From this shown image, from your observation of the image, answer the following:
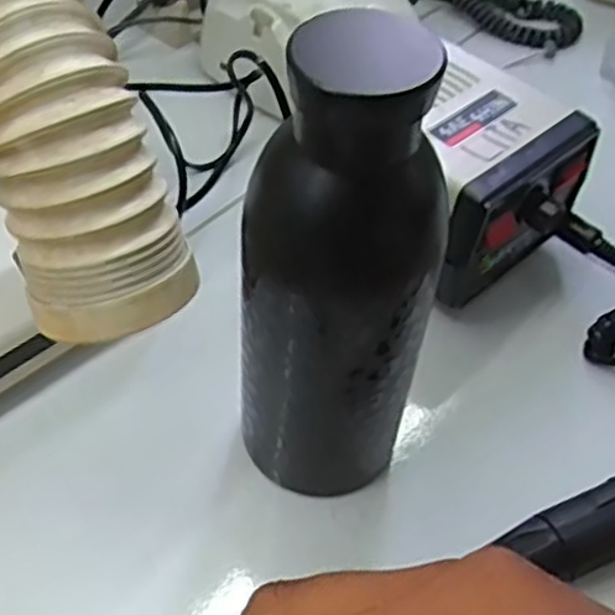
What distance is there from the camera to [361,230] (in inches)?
10.43

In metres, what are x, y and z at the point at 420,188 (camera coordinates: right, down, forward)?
(0.036, -0.039, 0.268)

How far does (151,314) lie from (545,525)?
0.602ft

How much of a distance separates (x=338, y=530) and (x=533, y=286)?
0.623 ft

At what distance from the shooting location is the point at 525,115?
419 mm

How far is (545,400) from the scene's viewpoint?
44.0cm

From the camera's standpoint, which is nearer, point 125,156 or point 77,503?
point 125,156

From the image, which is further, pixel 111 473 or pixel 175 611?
pixel 111 473

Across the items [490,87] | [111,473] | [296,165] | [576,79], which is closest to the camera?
[296,165]

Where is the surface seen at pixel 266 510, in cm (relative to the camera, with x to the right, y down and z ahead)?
(-1.9, 8.9, 37.1)

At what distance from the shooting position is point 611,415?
0.429 meters

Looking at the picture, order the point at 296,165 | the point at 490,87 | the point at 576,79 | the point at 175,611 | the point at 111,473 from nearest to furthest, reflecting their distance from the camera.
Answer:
the point at 296,165
the point at 175,611
the point at 111,473
the point at 490,87
the point at 576,79

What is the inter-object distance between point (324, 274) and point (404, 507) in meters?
0.236

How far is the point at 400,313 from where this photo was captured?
0.283 metres

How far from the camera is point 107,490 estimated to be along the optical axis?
378 mm

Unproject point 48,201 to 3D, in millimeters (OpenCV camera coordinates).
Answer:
(-85, -35, 261)

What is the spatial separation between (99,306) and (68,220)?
0.032 m

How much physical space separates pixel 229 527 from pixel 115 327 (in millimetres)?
127

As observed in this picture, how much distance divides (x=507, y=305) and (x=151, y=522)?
0.222 m

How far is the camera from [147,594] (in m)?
0.353

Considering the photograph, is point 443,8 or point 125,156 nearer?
point 125,156

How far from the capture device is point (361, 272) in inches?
10.79

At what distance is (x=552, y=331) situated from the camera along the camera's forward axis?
44.7 cm
